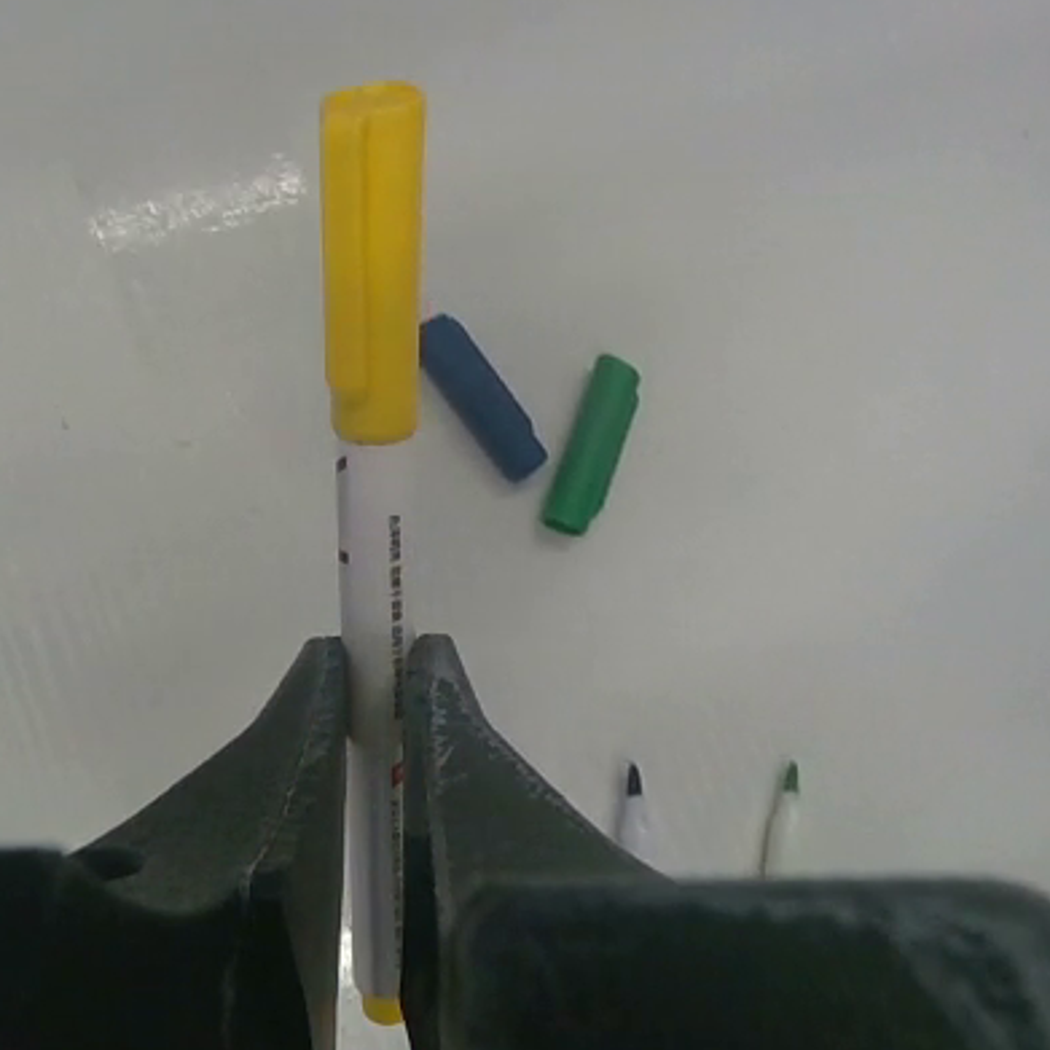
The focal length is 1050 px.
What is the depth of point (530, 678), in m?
0.236
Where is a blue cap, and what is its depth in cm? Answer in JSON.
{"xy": [482, 396], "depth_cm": 23.1}
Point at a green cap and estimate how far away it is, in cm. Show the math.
Pixel: (594, 444)
Endpoints: (565, 532), (622, 362)
Size in pixels = √((622 − 565)² + (532 − 362)²) = 179 px
True size ≈ 4.2 cm
Depth = focal length × true size / size in pixels = 1050 × 4.2 / 179 = 24.6 cm
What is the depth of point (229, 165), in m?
0.225
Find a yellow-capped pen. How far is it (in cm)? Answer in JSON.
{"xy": [374, 533], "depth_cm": 12.9}
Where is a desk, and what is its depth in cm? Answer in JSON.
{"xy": [965, 151], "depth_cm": 30.5}
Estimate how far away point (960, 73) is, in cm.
30.8
